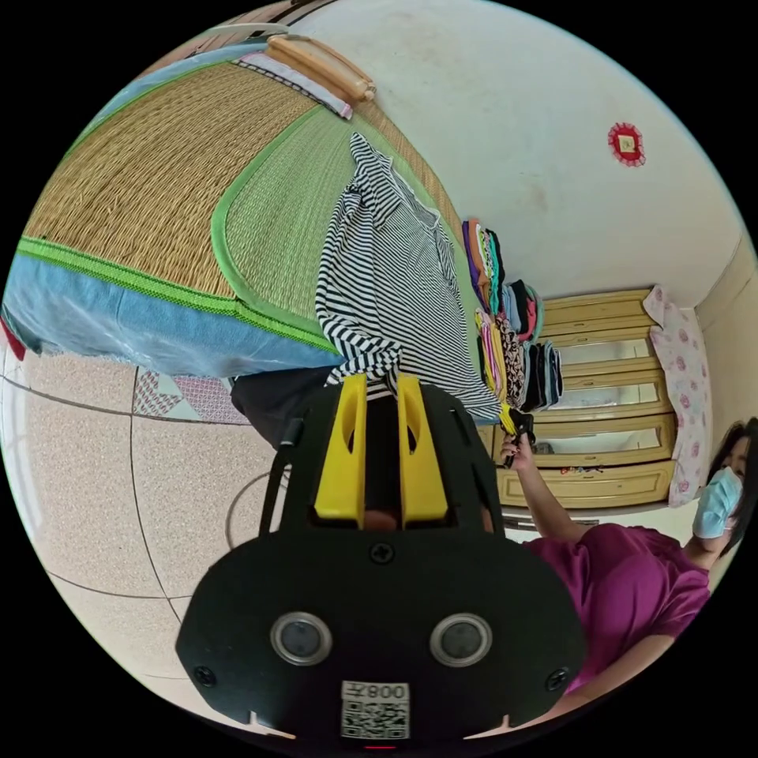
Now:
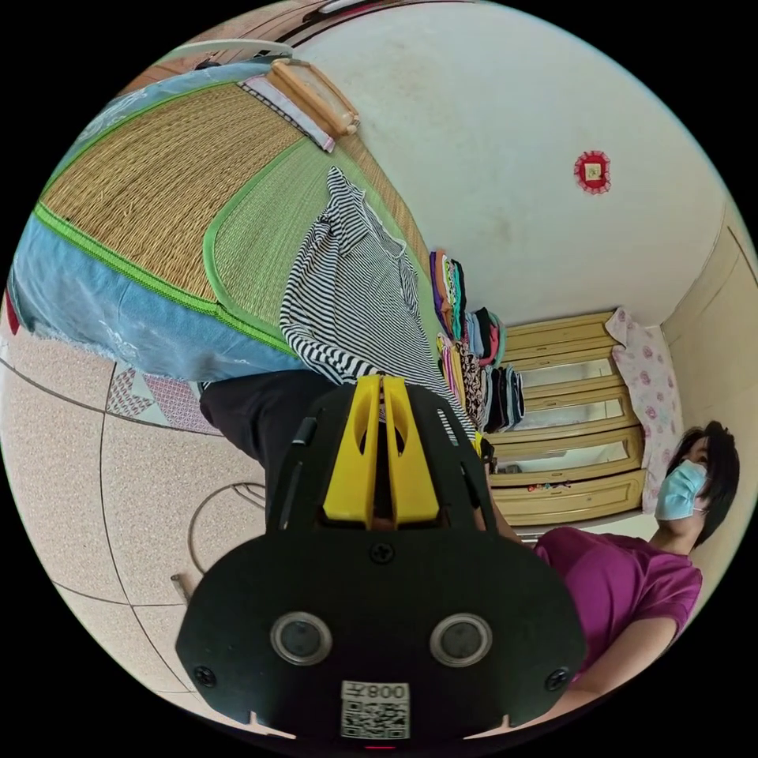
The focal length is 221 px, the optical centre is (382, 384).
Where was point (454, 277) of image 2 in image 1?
[490, 248]
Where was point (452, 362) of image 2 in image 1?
[493, 339]
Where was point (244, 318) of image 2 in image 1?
[272, 314]
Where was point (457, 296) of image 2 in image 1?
[495, 268]
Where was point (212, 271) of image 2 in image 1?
[225, 260]
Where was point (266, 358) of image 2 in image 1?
[302, 356]
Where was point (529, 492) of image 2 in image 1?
[562, 474]
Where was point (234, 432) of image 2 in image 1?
[268, 432]
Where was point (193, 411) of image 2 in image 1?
[225, 403]
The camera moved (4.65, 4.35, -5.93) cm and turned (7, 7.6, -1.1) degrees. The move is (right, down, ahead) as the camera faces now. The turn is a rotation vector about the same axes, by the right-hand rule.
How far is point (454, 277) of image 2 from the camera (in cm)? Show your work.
Same point in image 1: (490, 248)
Lens distortion: too large to triangulate
Depth ≈ 159.4 cm
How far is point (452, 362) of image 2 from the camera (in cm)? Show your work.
Same point in image 1: (493, 339)
Lens distortion: too large to triangulate
Depth ≈ 136.2 cm
